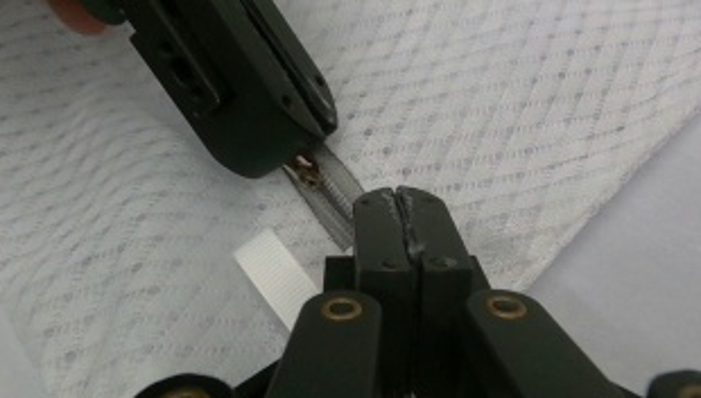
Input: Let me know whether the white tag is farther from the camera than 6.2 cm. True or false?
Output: true
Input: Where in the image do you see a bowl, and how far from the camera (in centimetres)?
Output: no bowl in this image
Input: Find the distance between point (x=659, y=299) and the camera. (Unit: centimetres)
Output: 10.1 cm
